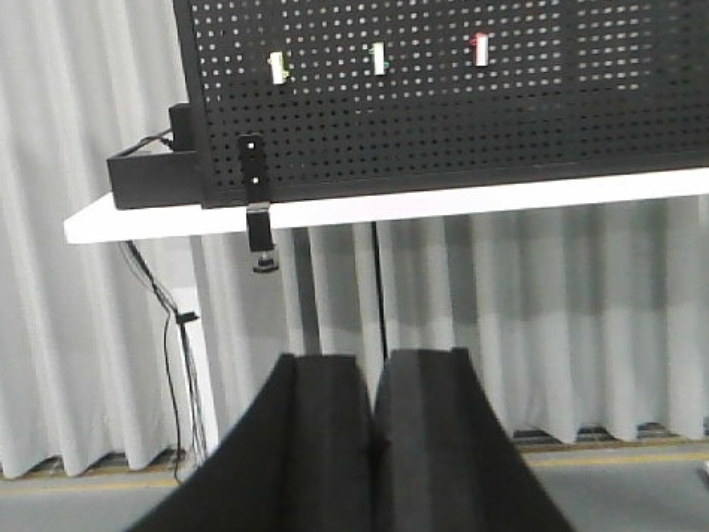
(1) distance from camera to the spot at (605, 420)? Reply in plain English.
Solution: Maybe 1.88 metres.
(2) distance from camera to the spot at (457, 313)? Reply in plain English.
Solution: Maybe 1.78 metres.
(3) distance from camera to the spot at (76, 377)? Reply in plain English.
Solution: Maybe 1.92 metres.
(4) distance from camera to the spot at (544, 226)? Reply in plain English.
Solution: Maybe 1.69 metres.
